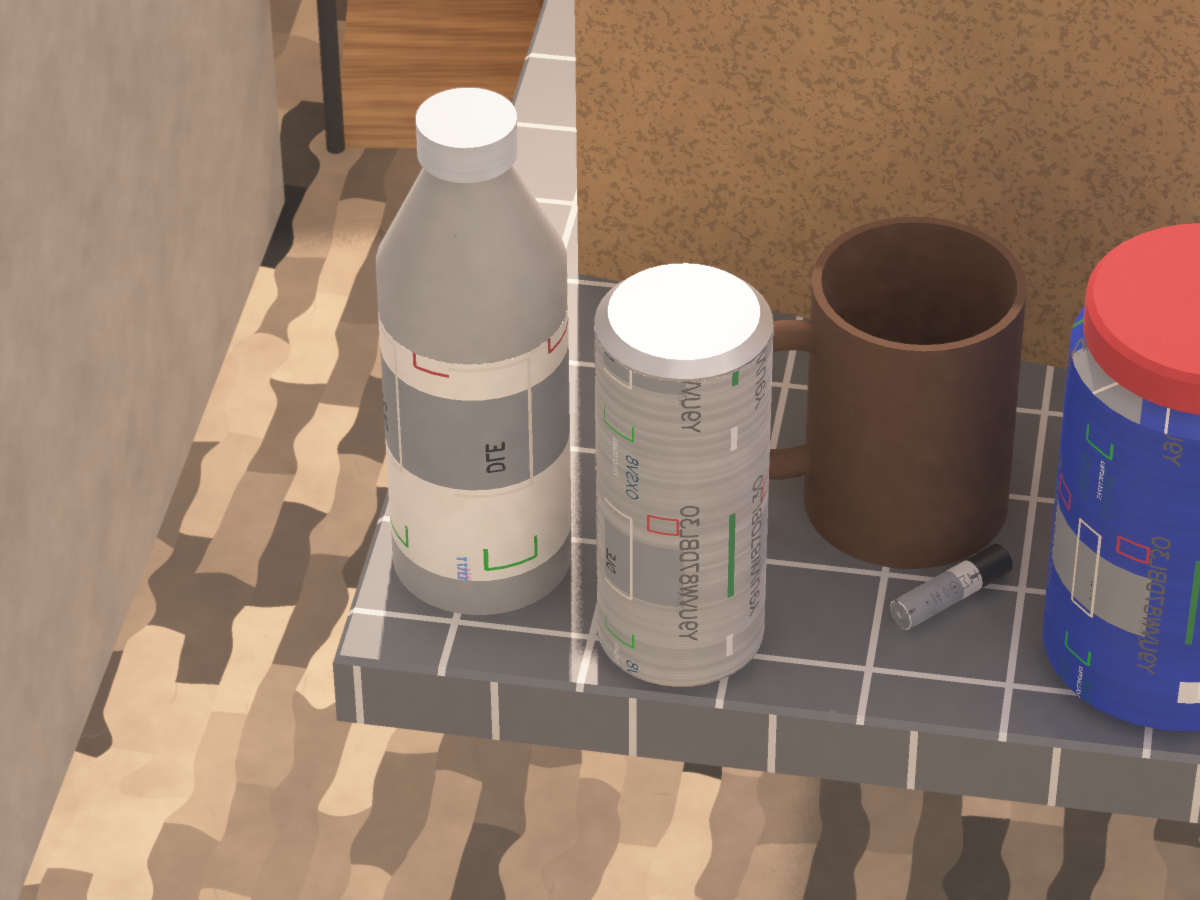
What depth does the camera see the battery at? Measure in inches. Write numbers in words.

Forty-eight inches.

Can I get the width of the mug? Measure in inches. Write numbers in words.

Three inches.

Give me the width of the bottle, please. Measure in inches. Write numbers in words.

Two inches.

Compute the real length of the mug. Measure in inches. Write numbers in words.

Four inches.

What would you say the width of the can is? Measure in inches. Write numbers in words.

Two inches.

